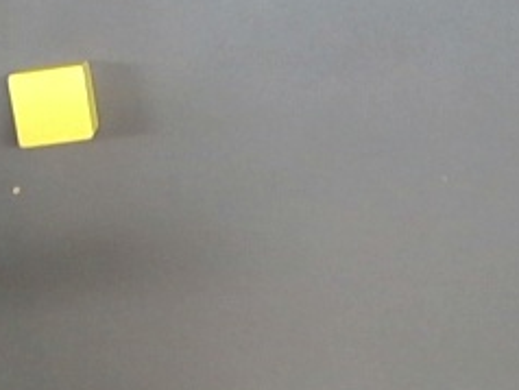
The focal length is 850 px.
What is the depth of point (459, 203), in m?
0.622
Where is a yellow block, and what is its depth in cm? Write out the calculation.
Location: (51, 99)
Edges: (14, 111), (94, 99)
Size in pixels = √((94 − 14)² + (111 − 99)²) = 81 px
Actual size ≈ 5.3 cm
Distance = focal length × actual size / size in pixels = 850 × 5.3 / 81 = 55.6 cm
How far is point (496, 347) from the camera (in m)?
0.643
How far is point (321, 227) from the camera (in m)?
0.624
